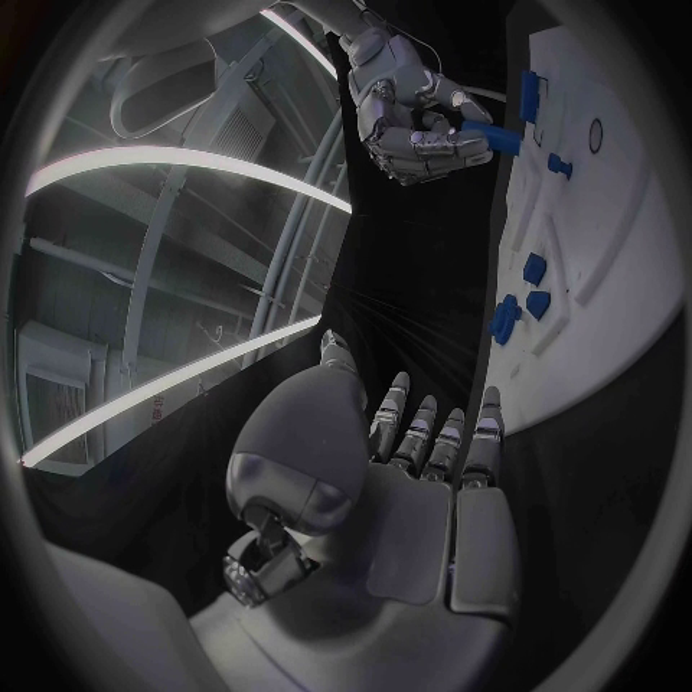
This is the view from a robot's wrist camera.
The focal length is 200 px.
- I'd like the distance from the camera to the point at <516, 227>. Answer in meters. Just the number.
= 0.158
